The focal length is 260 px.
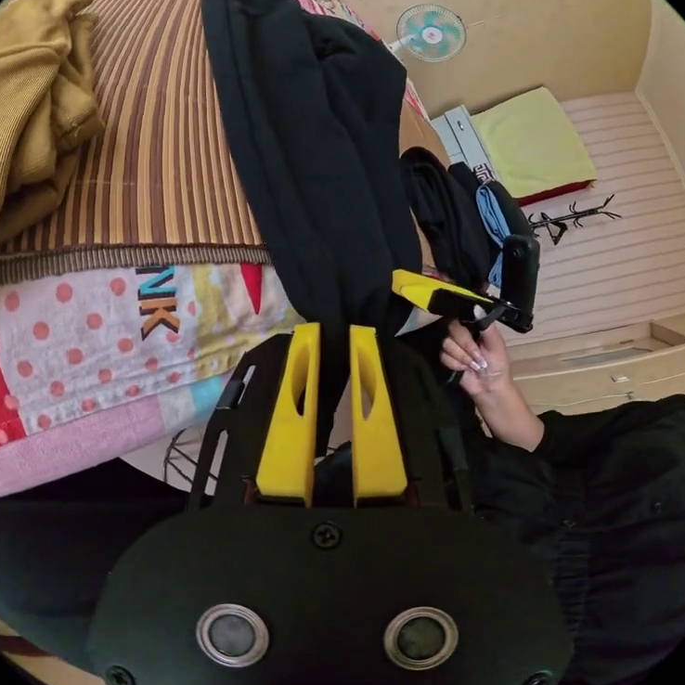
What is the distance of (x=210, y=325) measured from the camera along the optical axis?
7.05 inches

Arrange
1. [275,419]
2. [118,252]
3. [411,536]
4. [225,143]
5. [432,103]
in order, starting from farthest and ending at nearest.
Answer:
1. [432,103]
2. [225,143]
3. [118,252]
4. [275,419]
5. [411,536]

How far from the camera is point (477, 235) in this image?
0.583 meters

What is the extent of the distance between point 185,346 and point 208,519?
15.0 centimetres

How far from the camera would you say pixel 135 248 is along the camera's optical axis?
12.3 cm

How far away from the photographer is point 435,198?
0.507 meters

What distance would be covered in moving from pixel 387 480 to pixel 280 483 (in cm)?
2.8

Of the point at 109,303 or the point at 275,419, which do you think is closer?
the point at 275,419

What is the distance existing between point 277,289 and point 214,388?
0.101 meters

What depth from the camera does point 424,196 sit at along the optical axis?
50.4 cm

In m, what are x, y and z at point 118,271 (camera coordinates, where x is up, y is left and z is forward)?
(0.041, 0.133, 0.117)

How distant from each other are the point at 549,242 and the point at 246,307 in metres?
2.980

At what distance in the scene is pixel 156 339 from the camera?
0.148 meters

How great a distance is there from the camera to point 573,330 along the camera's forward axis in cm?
214.5

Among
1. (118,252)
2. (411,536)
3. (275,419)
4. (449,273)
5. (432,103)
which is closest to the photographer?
(411,536)

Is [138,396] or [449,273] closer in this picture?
[138,396]

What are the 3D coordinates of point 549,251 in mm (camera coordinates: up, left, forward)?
(898, -2092, 2054)

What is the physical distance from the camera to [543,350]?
2.396 m

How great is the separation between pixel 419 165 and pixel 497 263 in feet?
1.180

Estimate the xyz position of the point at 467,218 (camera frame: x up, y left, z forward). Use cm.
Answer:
(29.5, -30.3, 54.6)

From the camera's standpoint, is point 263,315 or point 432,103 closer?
point 263,315

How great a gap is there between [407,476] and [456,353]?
0.261 meters

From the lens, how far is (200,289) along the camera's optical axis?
167mm
